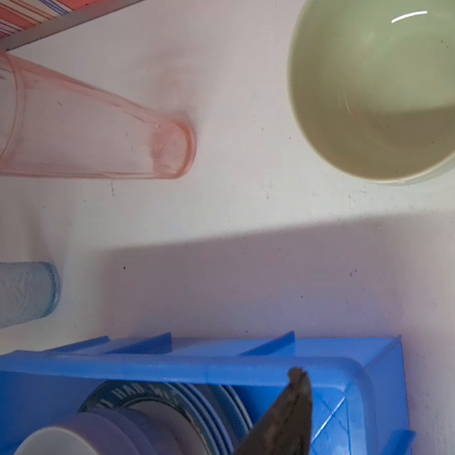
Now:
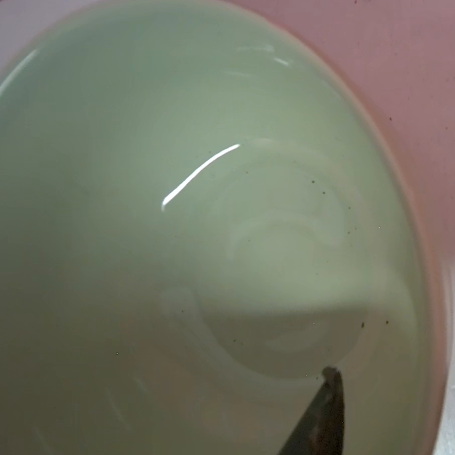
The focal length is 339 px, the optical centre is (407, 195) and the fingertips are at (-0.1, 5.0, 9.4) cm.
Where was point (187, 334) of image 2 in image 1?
[360, 121]
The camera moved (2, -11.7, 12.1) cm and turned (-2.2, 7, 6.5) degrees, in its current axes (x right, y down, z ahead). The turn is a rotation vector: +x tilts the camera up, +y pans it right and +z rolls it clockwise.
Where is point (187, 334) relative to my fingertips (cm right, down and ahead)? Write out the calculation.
Match in image 1: (360, 121)
Lens distortion: small, but non-square pixels can throw off triangulation
Depth ≈ 13.2 cm
Right of the camera ≈ -8.6 cm
Down from the camera ≈ 5.1 cm
Offset = (right, down, depth) - fingertips = (-8.6, 5.1, 13.2) - (-0.1, 5.0, 9.4) = (-8.5, 0.1, 3.8) cm
Would the fingertips close on that exact spot? no
